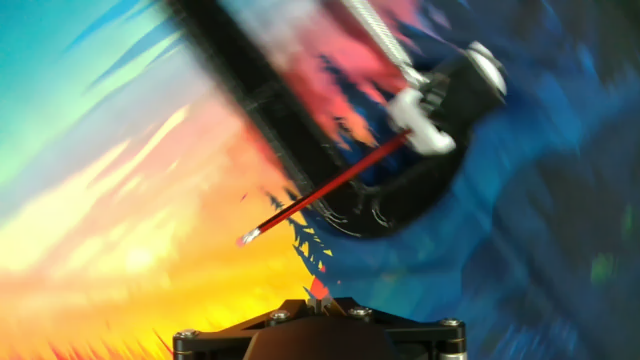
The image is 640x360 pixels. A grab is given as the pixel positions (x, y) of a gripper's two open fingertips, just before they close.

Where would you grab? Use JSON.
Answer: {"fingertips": [[416, 66], [469, 154]]}

